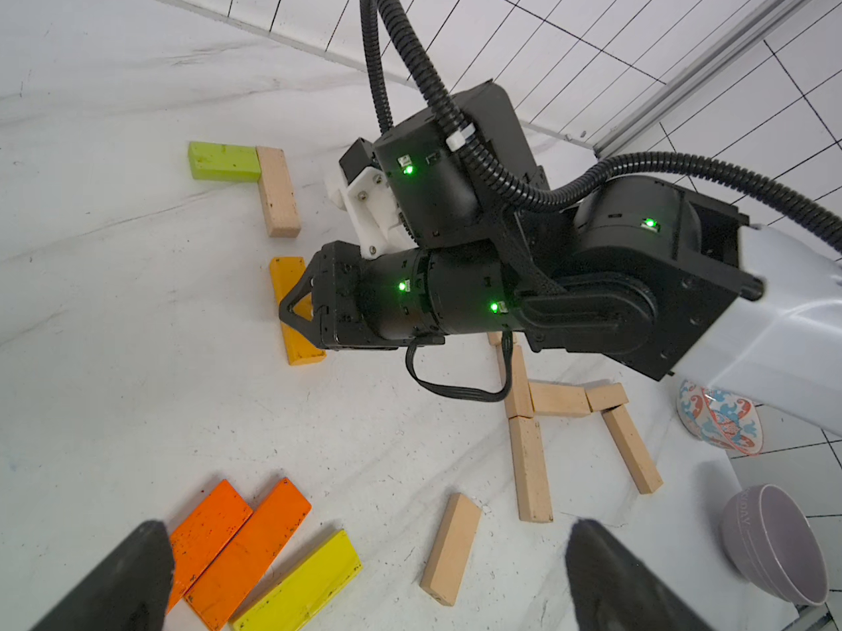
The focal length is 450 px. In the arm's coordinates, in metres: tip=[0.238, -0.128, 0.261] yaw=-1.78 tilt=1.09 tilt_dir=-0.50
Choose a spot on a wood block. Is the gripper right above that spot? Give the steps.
Wood block: pixel (225, 585)
Where the gripper would land: (167, 565)
Gap right in the picture ≈ 0.034 m
Gap up in the picture ≈ -0.010 m
Picture right, in the arm's axes = (cos(yaw), sin(yaw)) = (cos(-1.78), sin(-1.78)) = (-0.208, -0.978)
Picture up, in the arm's axes = (-sin(yaw), cos(yaw)) = (0.978, -0.208)
Move = gap right × picture right + gap up × picture up = 0.034 × (-0.208, -0.978) + (-0.010) × (0.978, -0.208) = (-0.017, -0.031) m
Goal = tip + move = (0.238, -0.128) + (-0.017, -0.031) = (0.221, -0.159) m
Length of the move = √((-0.017)² + (-0.031)²) = 0.035 m
Lined up (within 0.02 m)? 0.035 ≥ 0.02, so no
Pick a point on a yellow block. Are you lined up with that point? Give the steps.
Yellow block: pixel (318, 579)
Where the gripper would land: (167, 565)
Gap right in the picture ≈ 0.097 m
Gap up in the picture ≈ -0.007 m
Picture right, in the arm's axes = (cos(yaw), sin(yaw)) = (cos(-1.78), sin(-1.78)) = (-0.208, -0.978)
Picture up, in the arm's axes = (-sin(yaw), cos(yaw)) = (0.978, -0.208)
Move = gap right × picture right + gap up × picture up = 0.097 × (-0.208, -0.978) + (-0.007) × (0.978, -0.208) = (-0.027, -0.093) m
Goal = tip + move = (0.238, -0.128) + (-0.027, -0.093) = (0.211, -0.221) m
Length of the move = √((-0.027)² + (-0.093)²) = 0.097 m
Lined up (within 0.02 m)? 0.097 ≥ 0.02, so no
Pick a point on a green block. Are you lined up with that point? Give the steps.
Green block: pixel (220, 162)
Where the gripper would land: (167, 565)
Gap right in the picture ≈ -0.021 m (measured parallel to the ground, though from here the point appears right of the landing spot)
Gap up in the picture ≈ 0.294 m
Picture right, in the arm's axes = (cos(yaw), sin(yaw)) = (cos(-1.78), sin(-1.78)) = (-0.208, -0.978)
Picture up, in the arm's axes = (-sin(yaw), cos(yaw)) = (0.978, -0.208)
Move = gap right × picture right + gap up × picture up = -0.021 × (-0.208, -0.978) + 0.294 × (0.978, -0.208) = (0.292, -0.041) m
Goal = tip + move = (0.238, -0.128) + (0.292, -0.041) = (0.530, -0.169) m
Length of the move = √(0.292² + (-0.041)²) = 0.295 m
Lined up (within 0.02 m)? 0.295 ≥ 0.02, so no
